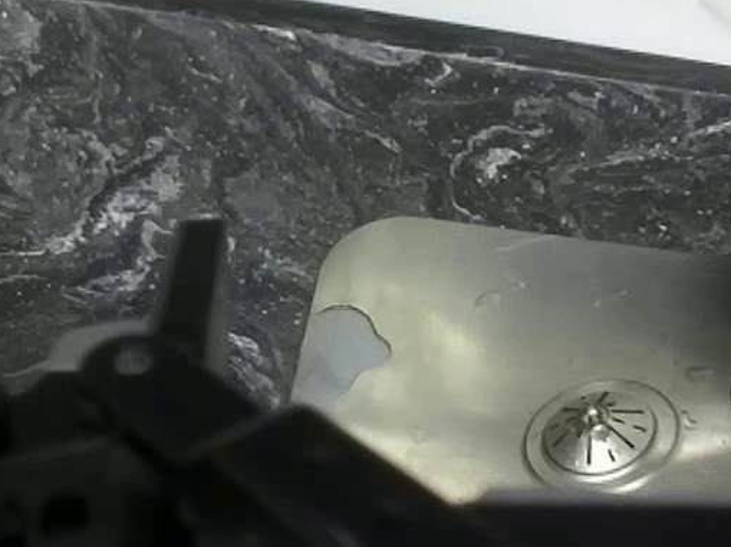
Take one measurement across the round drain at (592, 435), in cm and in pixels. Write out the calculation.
Real size ≈ 11.7 cm
Opposite edges: (526, 435), (677, 435)
Size in pixels = 677 − 526 = 151 px
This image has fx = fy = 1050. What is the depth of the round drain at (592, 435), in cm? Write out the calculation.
Distance from the camera = focal length × real size ÷ size in pixels = 1050 × 11.7 ÷ 151 = 81.4 cm
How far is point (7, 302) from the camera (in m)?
0.530
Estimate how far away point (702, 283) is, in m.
0.728
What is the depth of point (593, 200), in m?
0.514
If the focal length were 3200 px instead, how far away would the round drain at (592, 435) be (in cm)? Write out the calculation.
Distance from the camera = focal length × real size ÷ size in pixels = 3200 × 11.7 ÷ 151 = 247.9 cm
